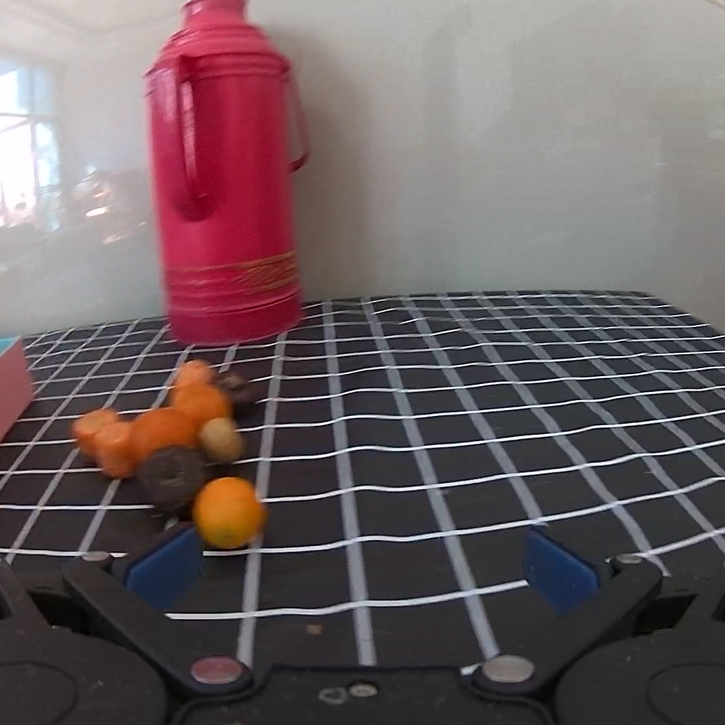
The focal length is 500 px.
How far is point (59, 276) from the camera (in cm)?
53.7
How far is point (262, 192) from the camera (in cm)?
41.7
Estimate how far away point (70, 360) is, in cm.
44.1
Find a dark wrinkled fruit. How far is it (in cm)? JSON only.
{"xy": [171, 475], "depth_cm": 23.1}
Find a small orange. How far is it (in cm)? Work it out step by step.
Pixel: (227, 511)
Endpoints: (210, 482), (246, 544)
Span in pixels = √((246 − 210)² + (544 − 482)²) = 72 px
Real span ≈ 3.2 cm
Distance from the camera = focal length × real span / span in pixels = 500 × 3.2 / 72 = 22.2 cm
